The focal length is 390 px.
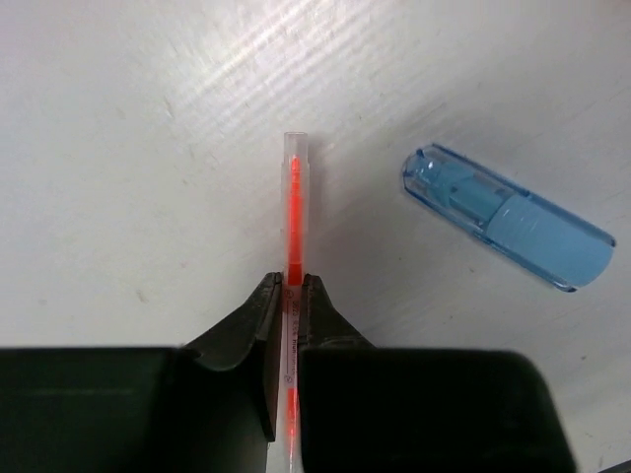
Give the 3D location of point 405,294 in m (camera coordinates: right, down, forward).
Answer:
(0.042, 0.023, 0.166)

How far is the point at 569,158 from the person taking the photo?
0.473 feet

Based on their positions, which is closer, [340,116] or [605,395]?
[340,116]

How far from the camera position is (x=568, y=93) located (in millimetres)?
137

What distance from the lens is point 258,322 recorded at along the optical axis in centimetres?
9.5

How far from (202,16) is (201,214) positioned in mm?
73

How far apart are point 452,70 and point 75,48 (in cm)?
13.8

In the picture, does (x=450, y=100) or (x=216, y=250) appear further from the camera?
(x=216, y=250)

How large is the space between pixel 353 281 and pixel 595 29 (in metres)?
0.12

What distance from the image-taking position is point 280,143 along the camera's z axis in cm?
14.9

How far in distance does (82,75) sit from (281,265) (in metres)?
0.11

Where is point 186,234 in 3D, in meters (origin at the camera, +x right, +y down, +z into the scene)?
(-0.051, -0.003, 0.163)

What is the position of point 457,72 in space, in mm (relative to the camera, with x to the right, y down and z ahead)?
(54, -60, 137)

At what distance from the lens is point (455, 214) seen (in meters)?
0.15

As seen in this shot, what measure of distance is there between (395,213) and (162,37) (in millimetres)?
109

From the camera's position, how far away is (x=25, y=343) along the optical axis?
18.6 cm

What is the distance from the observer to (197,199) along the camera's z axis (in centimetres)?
15.8

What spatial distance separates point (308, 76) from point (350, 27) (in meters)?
0.02

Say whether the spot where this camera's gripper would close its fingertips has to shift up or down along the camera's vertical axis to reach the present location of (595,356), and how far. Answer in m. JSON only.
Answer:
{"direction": "down", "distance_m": 0.035}

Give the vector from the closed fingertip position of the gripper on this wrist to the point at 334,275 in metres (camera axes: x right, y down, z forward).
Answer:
(0.017, -0.002, 0.015)

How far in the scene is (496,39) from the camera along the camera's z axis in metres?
0.13

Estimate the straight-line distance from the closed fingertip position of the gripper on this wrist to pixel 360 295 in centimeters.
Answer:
3.4

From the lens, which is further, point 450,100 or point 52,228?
point 52,228

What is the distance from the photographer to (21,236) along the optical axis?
168 millimetres

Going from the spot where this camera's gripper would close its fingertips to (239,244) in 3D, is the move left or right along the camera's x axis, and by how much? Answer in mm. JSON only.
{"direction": "left", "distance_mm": 24}
